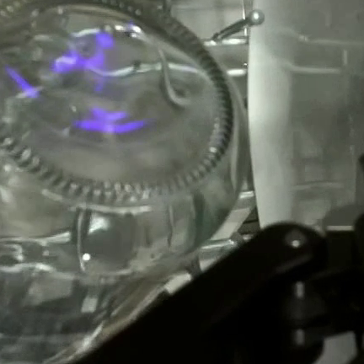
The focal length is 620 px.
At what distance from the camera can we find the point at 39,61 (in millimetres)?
138

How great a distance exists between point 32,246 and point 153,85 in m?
0.04

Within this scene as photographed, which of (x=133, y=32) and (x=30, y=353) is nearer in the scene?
(x=133, y=32)

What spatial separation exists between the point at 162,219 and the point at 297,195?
11.4 cm

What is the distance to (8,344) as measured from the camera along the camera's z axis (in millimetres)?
168

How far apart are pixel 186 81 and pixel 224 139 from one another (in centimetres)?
1.7

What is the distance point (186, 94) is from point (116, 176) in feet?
0.10

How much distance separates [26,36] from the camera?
14.0 centimetres

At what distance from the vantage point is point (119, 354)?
0.315ft

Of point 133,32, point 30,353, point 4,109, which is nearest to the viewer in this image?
point 4,109

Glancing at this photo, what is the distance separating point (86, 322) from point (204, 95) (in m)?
0.06

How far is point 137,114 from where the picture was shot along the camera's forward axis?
14.3 centimetres

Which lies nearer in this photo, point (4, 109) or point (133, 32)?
point (4, 109)

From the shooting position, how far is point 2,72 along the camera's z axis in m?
0.13

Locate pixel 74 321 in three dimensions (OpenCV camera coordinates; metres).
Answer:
(-0.025, 0.034, 0.162)

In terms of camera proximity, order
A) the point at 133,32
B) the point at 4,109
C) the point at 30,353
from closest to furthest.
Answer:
the point at 4,109 → the point at 133,32 → the point at 30,353

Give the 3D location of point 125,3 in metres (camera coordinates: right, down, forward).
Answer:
(-0.013, -0.044, 0.155)

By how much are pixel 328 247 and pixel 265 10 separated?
0.14m

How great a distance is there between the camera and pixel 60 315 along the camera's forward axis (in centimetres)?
15.9

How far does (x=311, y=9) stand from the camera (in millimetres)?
207

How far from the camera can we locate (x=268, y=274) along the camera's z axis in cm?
11.0

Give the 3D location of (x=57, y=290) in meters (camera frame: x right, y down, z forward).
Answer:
(-0.027, 0.024, 0.151)
